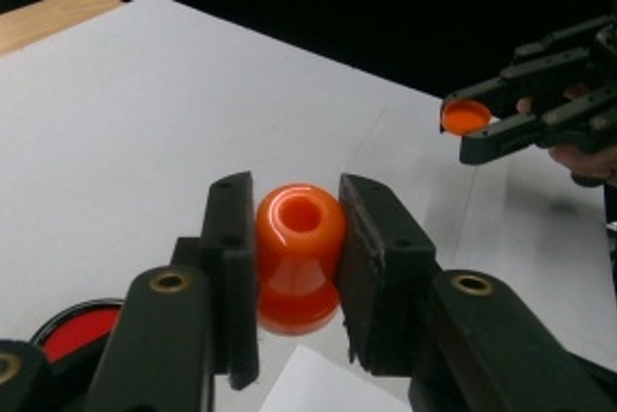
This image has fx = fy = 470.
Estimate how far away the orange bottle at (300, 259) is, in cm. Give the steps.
Real size ≈ 3.3 cm
Edge pixels: (300, 184), (300, 335)
Apparent size = 335 - 184 = 151 px
Depth = focal length · real size / apparent size = 470 · 3.3 / 151 = 10.3 cm
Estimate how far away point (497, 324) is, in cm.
6.3
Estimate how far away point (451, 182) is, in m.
0.37
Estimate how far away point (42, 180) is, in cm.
29.1
